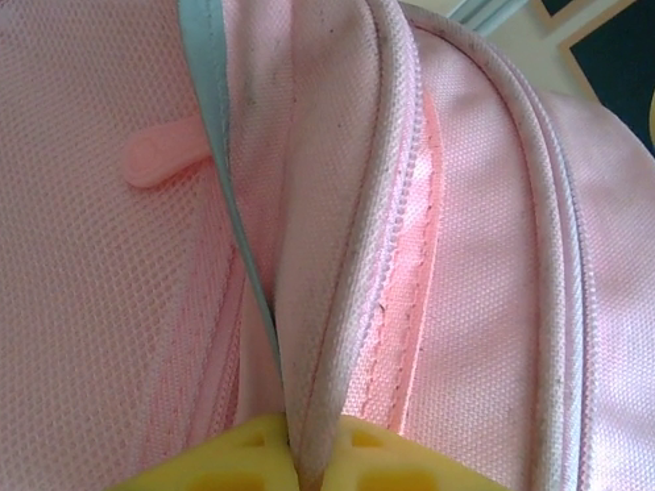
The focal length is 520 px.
(1) Now find how far the large pink cloth backpack at pixel (33, 329) is from the smooth pale-blue ribbon strip at pixel (220, 145). [cm] Round it.
Solution: 6 cm
(2) How far does the camera sit from the smooth pale-blue ribbon strip at pixel (220, 145) (cm)? Round it.
Solution: 11 cm
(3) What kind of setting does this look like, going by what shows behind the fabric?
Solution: Indoors, with a pale surface behind
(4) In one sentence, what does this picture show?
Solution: It shows a close-up of a pink zippered fabric bag with yellow gripper fingers around a fold of it.
(5) distance camera the surface at (206, 324)
[cm] Round it.
Solution: 11 cm
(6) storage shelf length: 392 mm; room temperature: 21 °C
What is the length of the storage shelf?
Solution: 392 mm
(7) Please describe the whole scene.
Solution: A pink fabric bag with zippers, piped seams and a mesh section fills most of the view. A fold of the fabric sits between two yellow gripper fingers at the bottom, with a grey-blue strip running down beside it. A pale surface and some dark shapes show in the top right corner.
(8) Report the depth value at the large pink cloth backpack at pixel (33, 329). [cm] Round it.
Solution: 11 cm
